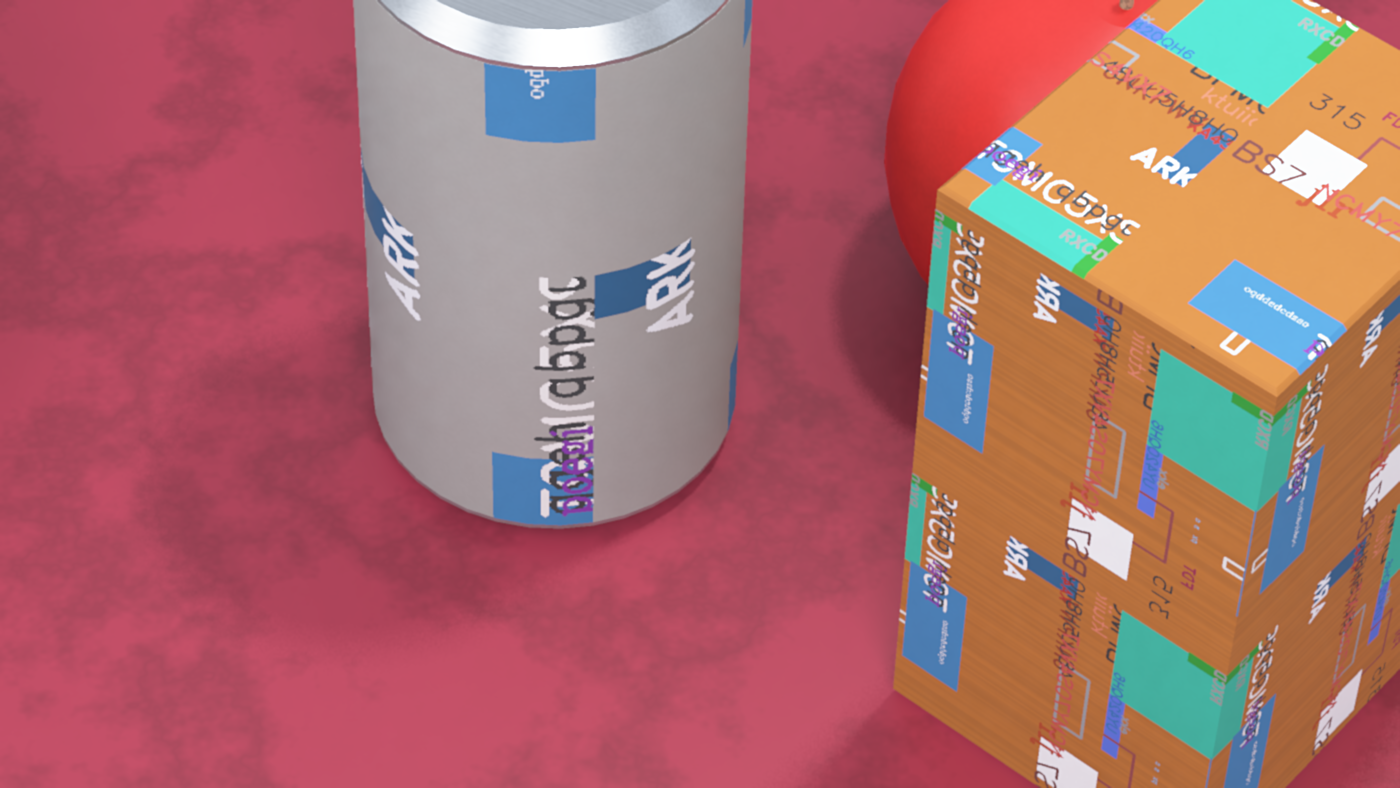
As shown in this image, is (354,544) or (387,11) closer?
(387,11)

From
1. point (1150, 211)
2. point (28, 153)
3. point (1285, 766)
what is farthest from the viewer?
point (28, 153)

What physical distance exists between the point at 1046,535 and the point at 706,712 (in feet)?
0.28

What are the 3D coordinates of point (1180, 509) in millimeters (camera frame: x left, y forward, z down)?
(-74, 680, 18)

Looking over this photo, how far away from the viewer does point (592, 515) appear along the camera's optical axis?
783mm

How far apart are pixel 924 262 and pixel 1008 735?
0.306ft

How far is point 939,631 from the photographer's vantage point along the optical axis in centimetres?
74.6

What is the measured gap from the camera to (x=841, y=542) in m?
0.79

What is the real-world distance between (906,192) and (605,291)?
74mm

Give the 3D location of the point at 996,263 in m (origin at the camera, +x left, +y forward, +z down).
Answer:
(-0.045, 0.675, -0.020)

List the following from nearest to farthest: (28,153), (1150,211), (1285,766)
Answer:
1. (1150,211)
2. (1285,766)
3. (28,153)

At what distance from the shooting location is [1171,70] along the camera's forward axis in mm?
692

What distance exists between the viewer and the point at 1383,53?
0.69m

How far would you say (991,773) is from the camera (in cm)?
75.6

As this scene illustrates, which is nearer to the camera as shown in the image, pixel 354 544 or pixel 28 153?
pixel 354 544

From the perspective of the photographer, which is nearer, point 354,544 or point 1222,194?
point 1222,194

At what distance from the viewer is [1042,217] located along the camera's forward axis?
0.67 metres

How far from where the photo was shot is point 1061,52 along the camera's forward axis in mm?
770

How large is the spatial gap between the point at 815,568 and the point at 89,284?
150 millimetres

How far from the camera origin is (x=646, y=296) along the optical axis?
29.37 inches

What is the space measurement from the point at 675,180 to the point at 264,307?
0.406 feet

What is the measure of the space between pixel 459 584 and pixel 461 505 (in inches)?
0.58

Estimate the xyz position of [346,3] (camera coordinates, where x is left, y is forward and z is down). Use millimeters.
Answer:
(70, 879, -78)
